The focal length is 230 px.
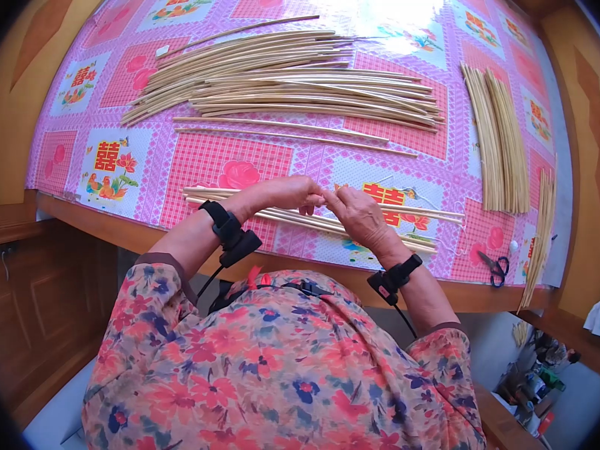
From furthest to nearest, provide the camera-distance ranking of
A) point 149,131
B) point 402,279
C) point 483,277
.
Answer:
1. point 483,277
2. point 149,131
3. point 402,279

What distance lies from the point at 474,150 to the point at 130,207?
3.196 feet

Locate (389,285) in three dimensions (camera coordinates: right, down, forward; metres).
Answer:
(0.160, 0.108, 0.383)

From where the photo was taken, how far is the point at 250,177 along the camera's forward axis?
49.8cm

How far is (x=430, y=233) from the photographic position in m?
0.517

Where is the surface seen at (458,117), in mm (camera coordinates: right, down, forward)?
(456, -312, 497)

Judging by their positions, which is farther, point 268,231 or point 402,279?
point 268,231

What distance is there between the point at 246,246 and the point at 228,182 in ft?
0.694

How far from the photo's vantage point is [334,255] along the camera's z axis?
1.682 ft

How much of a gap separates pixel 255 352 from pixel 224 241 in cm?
18.2

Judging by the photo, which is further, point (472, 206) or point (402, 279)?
point (472, 206)

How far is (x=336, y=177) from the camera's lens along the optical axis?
1.639 ft

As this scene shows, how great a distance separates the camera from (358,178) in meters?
0.503

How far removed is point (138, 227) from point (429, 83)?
88.2 centimetres

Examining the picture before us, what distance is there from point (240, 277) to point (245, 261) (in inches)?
1.62

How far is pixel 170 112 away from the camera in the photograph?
47.2 centimetres

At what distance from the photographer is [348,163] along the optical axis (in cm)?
49.9

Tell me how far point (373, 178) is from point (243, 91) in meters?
0.366

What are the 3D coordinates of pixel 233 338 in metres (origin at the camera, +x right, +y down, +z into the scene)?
(-0.061, 0.103, 0.185)

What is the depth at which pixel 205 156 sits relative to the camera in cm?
48.8

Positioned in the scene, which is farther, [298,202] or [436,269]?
[436,269]

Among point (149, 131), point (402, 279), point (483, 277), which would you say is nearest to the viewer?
point (402, 279)

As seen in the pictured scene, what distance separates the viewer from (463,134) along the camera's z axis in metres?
0.502
